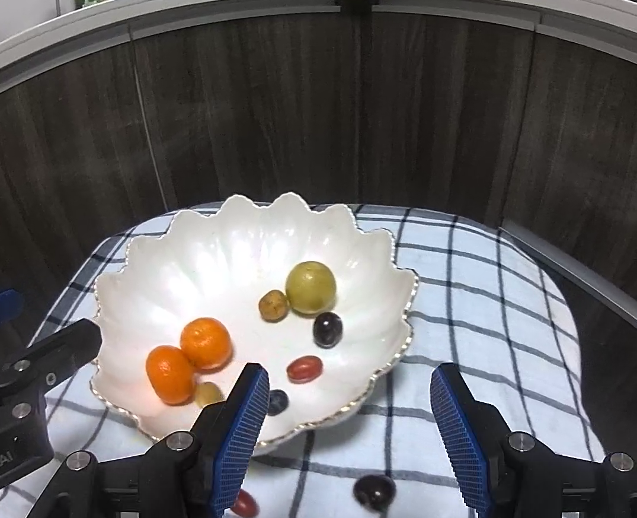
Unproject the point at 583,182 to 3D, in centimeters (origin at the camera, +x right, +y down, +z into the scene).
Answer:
(35.6, -10.9, 39.4)

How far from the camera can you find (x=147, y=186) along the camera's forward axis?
22.85 inches

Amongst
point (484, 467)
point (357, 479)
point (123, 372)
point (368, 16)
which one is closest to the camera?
point (484, 467)

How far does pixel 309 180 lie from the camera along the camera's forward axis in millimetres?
776

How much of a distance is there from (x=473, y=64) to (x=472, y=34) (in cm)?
5.0

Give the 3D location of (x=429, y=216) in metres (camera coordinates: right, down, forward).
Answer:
(0.144, -0.057, 0.461)

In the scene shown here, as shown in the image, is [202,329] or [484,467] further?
[202,329]

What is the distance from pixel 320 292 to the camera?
1.045 ft

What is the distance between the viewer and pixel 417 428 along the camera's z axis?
0.24 m

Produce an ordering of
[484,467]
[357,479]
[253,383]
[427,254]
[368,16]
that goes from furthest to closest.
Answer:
[368,16] > [427,254] > [357,479] > [253,383] > [484,467]

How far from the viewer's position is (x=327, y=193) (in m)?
0.83

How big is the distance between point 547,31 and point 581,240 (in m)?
0.30

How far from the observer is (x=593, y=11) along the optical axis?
0.846 feet

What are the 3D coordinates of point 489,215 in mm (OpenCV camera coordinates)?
(286, -76, 567)

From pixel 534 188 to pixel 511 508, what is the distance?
52.4 centimetres

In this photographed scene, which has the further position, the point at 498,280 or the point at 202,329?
the point at 498,280

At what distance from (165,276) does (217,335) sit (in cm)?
11.5

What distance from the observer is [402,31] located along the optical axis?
55.1 centimetres

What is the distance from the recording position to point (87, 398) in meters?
0.27

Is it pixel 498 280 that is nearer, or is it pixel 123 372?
pixel 123 372

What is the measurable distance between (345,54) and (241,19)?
234 millimetres

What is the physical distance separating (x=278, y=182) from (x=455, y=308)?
1.632 feet

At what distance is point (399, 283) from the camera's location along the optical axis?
0.29 metres
